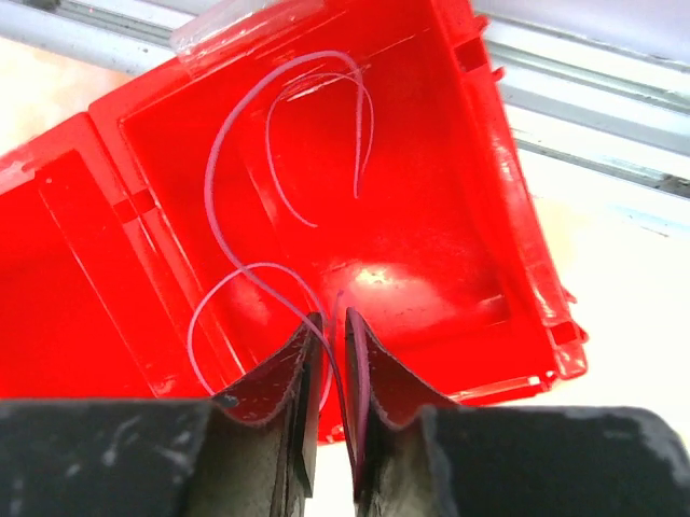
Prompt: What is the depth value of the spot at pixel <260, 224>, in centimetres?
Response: 21.8

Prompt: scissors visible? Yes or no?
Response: no

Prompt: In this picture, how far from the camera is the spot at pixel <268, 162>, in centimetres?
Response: 20.8

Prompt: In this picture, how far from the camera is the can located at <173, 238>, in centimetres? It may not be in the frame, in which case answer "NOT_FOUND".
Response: NOT_FOUND

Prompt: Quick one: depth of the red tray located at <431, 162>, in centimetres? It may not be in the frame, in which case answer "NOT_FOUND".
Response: 19.6

